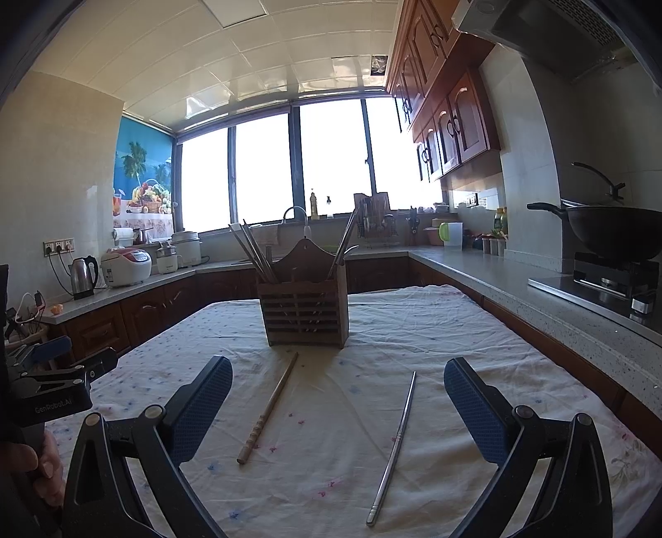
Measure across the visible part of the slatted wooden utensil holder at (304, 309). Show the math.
Real size ≈ 19.1 cm
Edges: (299, 241), (304, 344)
Size in the image = √((304 - 299)² + (344 - 241)²) = 103 px
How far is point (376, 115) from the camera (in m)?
1.990
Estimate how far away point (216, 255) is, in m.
2.153
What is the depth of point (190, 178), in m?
2.211
